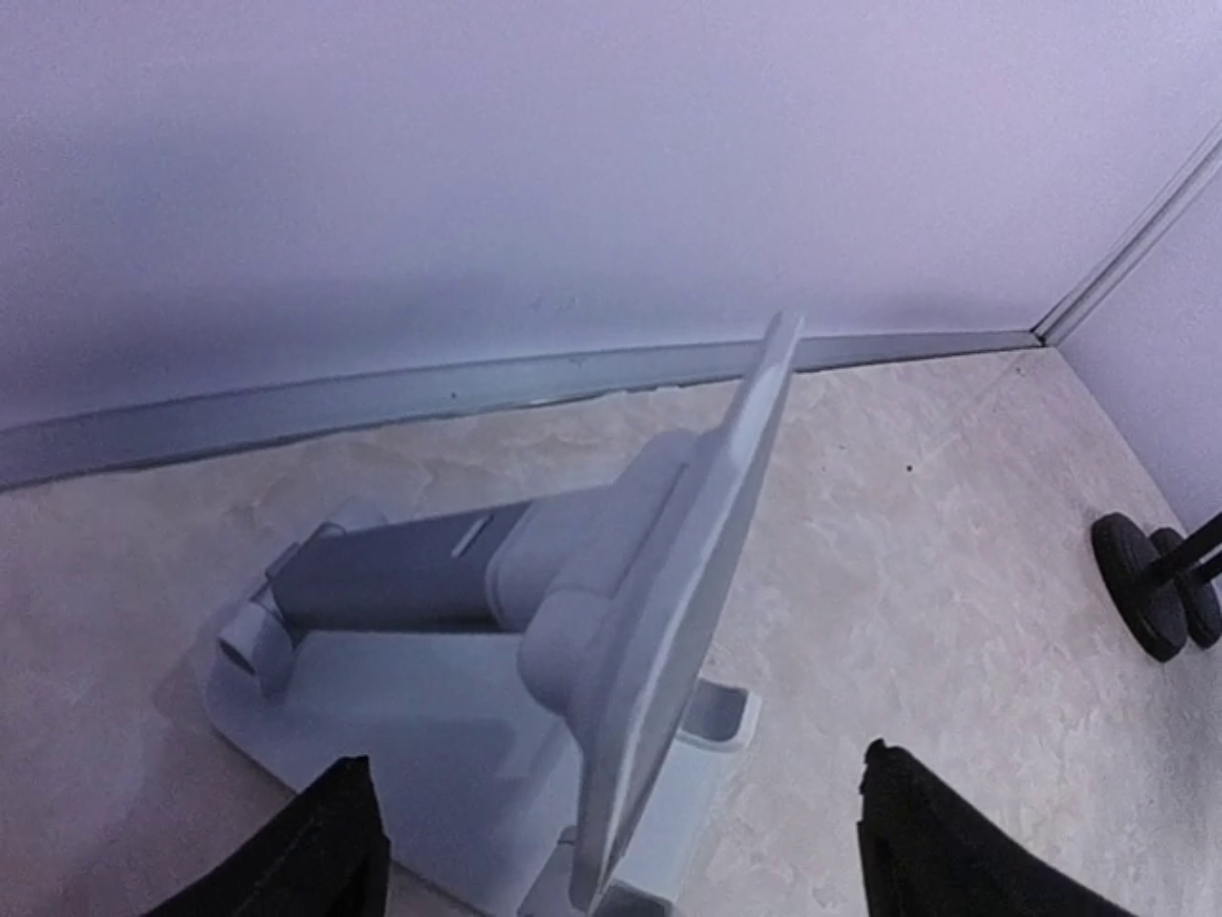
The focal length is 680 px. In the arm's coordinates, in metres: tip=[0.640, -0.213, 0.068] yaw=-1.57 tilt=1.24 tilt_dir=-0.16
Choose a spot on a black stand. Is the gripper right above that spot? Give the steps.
Black stand: at (1156, 577)
Spot straight below the gripper: (519, 843)
Error right in the picture ≈ 0.414 m
Error up in the picture ≈ 0.145 m
Picture right, in the arm's axes = (cos(yaw), sin(yaw)) = (cos(-1.57), sin(-1.57)) = (0.001, -1.000)
Picture up, in the arm's axes = (-sin(yaw), cos(yaw)) = (1.000, 0.001)
Move = error right × picture right + error up × picture up = 0.414 × (0.001, -1.000) + 0.145 × (1.000, 0.001) = (0.145, -0.414) m
Goal = tip + move = (0.640, -0.213) + (0.145, -0.414) = (0.785, -0.627) m
Distance to move = √(0.145² + (-0.414)²) = 0.439 m
Lined up (within 0.02 m)? 0.439 ≥ 0.02, so no
